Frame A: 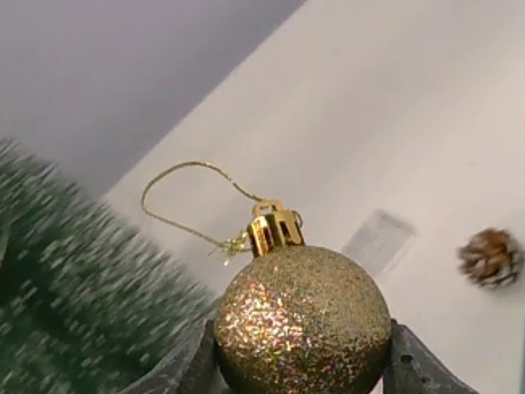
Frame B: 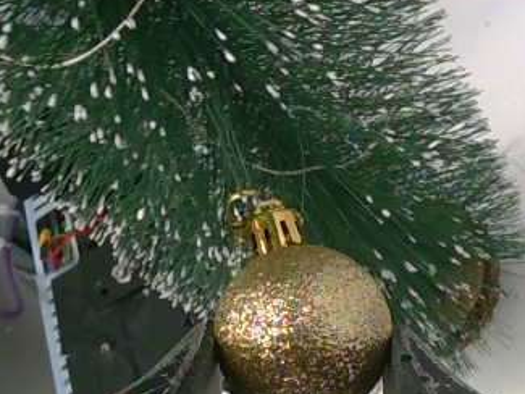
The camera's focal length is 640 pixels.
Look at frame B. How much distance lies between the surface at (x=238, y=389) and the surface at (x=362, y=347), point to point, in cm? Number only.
3.1
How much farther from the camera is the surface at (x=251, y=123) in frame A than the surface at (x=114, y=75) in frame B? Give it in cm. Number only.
58.2
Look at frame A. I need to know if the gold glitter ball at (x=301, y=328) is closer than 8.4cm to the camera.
no
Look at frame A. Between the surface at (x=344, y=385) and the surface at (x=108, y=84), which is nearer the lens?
surface at (x=344, y=385)
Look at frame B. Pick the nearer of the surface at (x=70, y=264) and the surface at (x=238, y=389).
surface at (x=238, y=389)
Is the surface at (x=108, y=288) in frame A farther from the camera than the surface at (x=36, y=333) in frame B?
no
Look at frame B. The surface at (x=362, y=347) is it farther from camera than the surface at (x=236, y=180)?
no
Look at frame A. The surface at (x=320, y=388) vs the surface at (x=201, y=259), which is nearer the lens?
surface at (x=320, y=388)
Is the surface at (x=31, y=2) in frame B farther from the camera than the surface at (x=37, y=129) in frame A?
no
